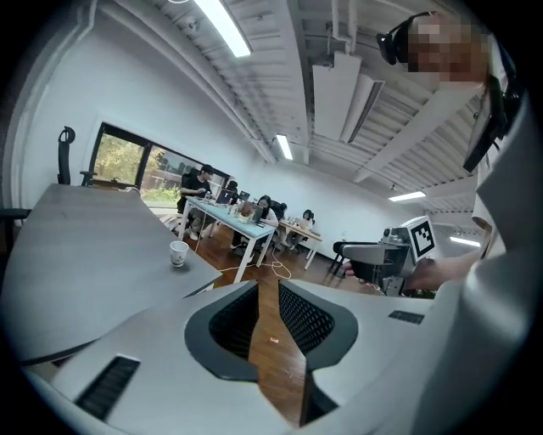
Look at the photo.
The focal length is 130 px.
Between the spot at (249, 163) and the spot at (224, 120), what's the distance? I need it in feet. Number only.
6.3
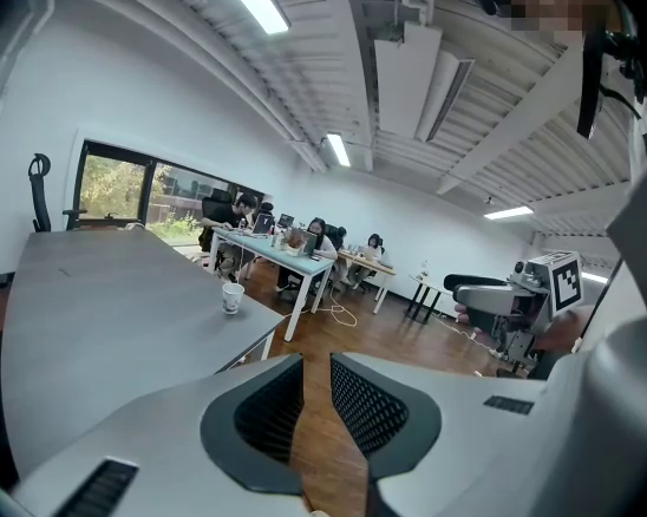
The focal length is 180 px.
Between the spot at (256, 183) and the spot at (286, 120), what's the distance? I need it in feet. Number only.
4.7
